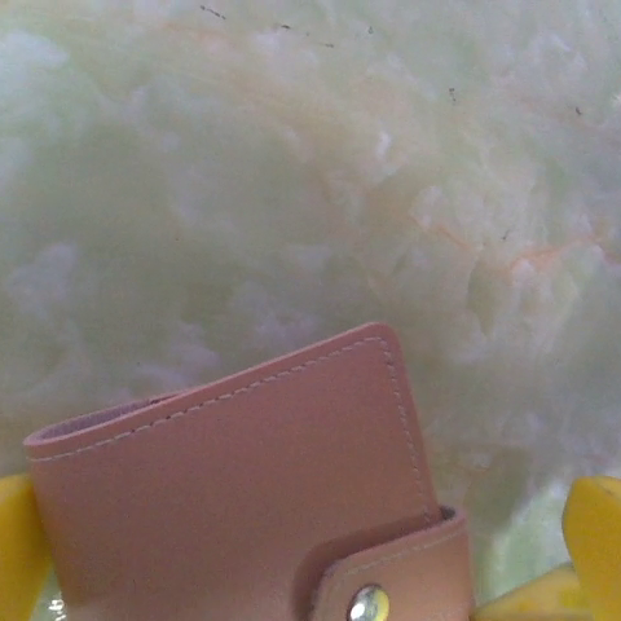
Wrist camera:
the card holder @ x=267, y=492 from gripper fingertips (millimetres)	10
